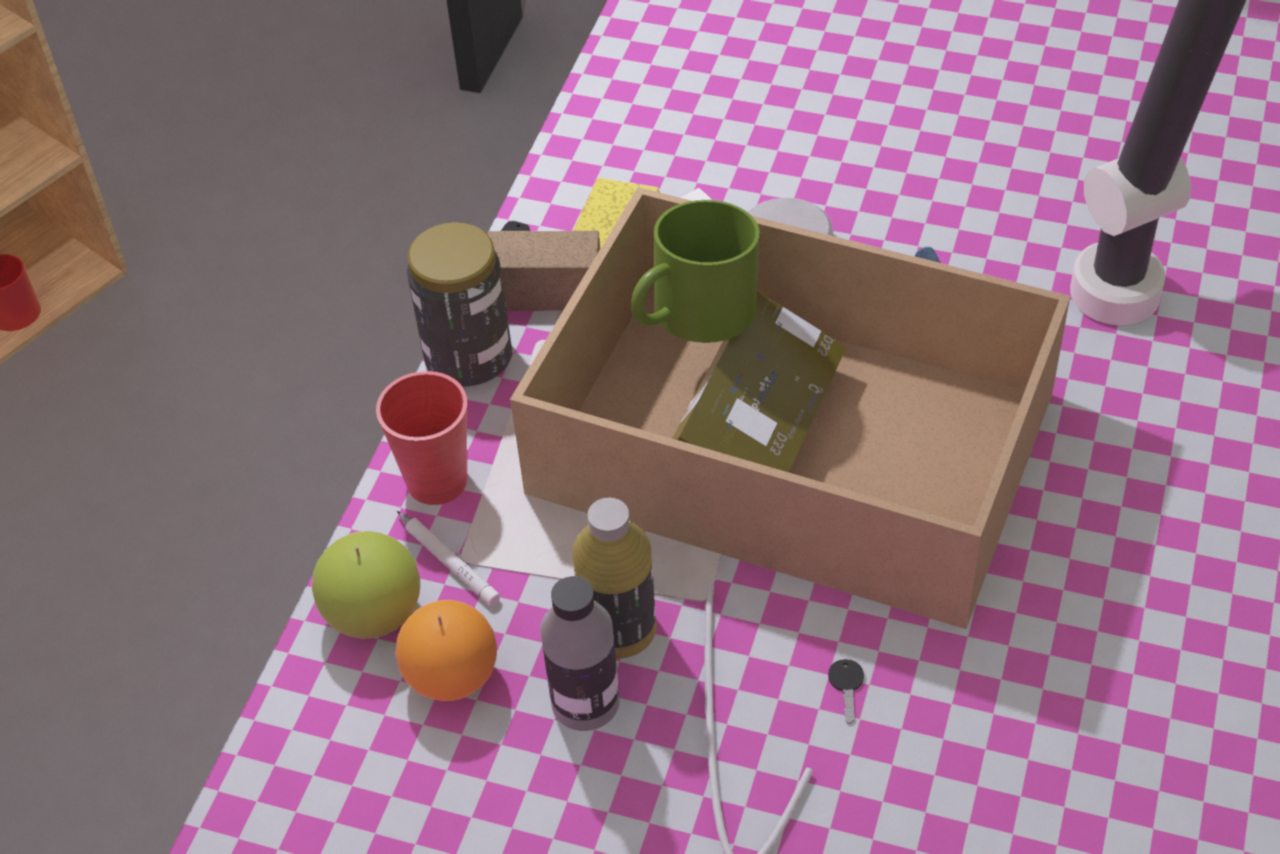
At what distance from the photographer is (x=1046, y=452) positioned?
1.585 meters

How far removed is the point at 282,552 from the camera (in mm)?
2673

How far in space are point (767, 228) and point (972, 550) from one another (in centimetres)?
35.8

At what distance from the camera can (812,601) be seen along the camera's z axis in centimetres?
149.8

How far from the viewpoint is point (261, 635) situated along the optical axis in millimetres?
2583

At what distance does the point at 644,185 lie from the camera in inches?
69.87

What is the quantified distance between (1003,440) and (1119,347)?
6.13 inches

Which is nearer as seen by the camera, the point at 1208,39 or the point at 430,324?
the point at 1208,39

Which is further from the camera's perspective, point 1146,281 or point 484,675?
point 1146,281

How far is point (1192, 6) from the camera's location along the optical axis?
54.95 inches

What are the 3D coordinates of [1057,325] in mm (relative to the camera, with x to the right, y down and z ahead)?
(333, -81, 1512)

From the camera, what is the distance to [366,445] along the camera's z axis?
279.4cm

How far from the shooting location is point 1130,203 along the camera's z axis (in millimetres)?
1564

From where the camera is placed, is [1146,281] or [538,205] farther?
[538,205]

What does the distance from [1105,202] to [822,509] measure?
1.277 ft

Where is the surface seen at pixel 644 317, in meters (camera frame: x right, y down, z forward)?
(0.004, -0.089, 1.538)

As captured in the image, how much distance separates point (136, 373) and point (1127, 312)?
1.734 metres

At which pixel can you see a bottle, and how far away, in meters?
(579,657), 1.355 meters
